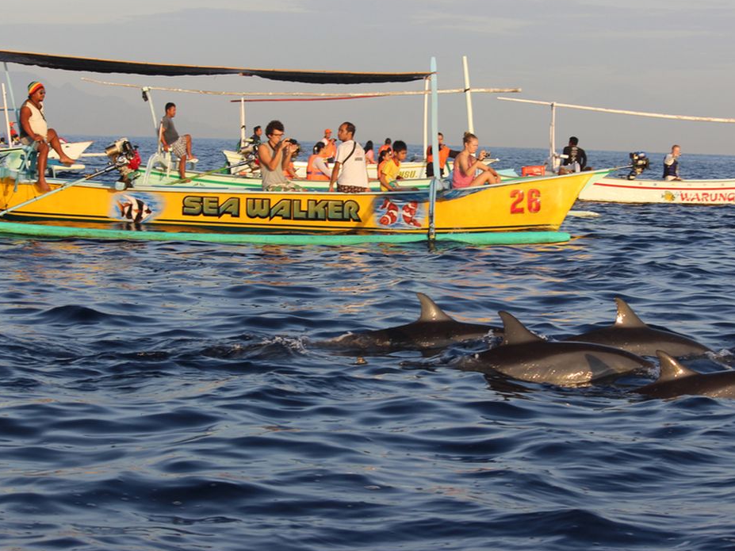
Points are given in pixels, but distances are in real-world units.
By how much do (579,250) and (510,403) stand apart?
11.1m

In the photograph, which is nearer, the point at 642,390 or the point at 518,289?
the point at 642,390

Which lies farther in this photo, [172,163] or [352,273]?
[172,163]

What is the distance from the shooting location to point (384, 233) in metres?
19.4

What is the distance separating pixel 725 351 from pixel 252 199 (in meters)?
10.3

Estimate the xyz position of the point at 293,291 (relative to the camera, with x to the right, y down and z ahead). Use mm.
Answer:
(-928, 199, 14371)

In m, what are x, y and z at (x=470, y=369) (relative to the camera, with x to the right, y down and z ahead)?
(0.88, 0.80, 9.71)

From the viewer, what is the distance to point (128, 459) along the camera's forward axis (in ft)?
23.1

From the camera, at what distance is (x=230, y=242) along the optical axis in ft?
62.1

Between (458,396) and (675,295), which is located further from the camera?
(675,295)

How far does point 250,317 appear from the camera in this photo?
12351 mm

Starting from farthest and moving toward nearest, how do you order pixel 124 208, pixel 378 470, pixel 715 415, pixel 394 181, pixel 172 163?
pixel 172 163 → pixel 394 181 → pixel 124 208 → pixel 715 415 → pixel 378 470

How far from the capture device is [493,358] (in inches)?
383

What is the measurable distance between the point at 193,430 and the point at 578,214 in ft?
63.4

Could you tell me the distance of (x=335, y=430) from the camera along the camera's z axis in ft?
25.9

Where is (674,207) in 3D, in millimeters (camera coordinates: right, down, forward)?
(8204, -1823, 30483)

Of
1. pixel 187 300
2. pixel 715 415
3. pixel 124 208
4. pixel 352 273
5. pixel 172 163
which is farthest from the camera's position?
pixel 172 163

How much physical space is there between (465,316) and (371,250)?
5.59 metres

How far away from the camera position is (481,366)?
971 cm

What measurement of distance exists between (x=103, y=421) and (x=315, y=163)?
2072cm

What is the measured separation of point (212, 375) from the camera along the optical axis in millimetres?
9541

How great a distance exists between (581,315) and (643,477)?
6.20 m

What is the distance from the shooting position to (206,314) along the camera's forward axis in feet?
41.2
